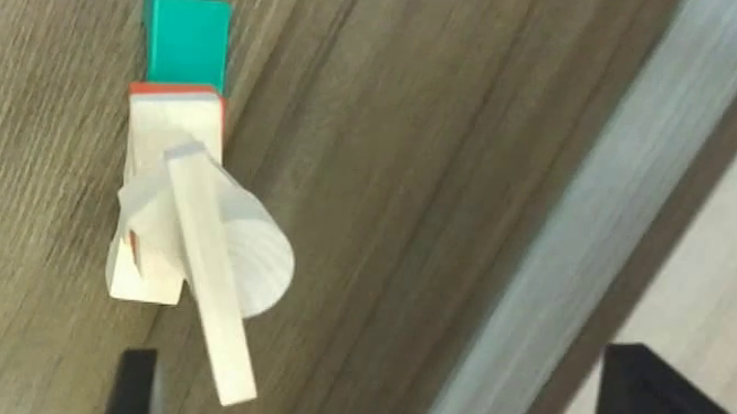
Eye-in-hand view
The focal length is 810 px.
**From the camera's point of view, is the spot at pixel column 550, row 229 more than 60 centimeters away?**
no

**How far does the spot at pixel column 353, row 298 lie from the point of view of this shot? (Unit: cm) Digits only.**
40.4

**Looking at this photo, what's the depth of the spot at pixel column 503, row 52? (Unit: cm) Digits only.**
39.3

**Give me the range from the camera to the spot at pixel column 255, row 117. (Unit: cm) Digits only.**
35.9

